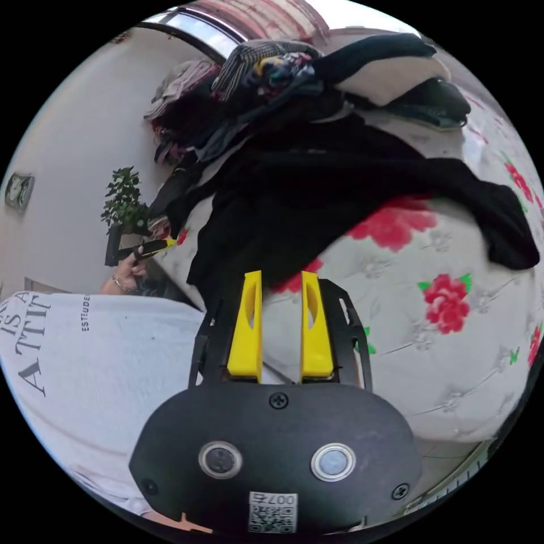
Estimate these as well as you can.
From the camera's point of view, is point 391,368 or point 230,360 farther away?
point 391,368
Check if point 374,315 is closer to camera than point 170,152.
yep
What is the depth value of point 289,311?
11 in
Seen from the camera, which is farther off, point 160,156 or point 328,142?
point 160,156
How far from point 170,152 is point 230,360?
66 in
